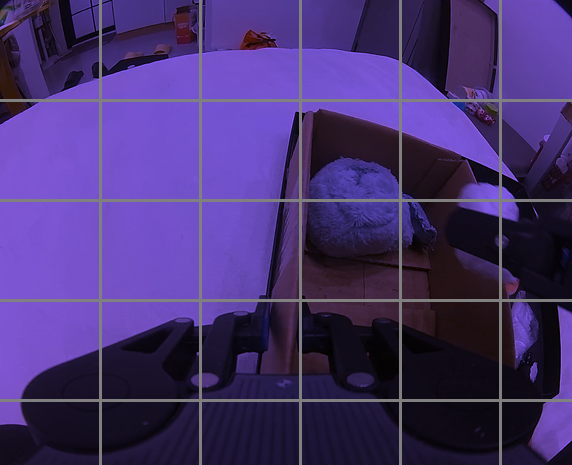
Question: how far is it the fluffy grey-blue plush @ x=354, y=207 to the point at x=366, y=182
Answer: 2.8 cm.

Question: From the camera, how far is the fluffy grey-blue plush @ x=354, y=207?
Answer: 15.8 cm.

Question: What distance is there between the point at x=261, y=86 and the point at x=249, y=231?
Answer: 25.6 cm.

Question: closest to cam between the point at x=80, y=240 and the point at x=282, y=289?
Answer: The point at x=282, y=289.

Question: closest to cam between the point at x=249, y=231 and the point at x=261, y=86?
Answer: The point at x=249, y=231.

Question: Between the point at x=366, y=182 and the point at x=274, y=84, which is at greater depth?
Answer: The point at x=274, y=84.

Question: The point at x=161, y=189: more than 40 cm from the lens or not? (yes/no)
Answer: No.

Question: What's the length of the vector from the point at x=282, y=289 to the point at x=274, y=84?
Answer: 35.4 cm.

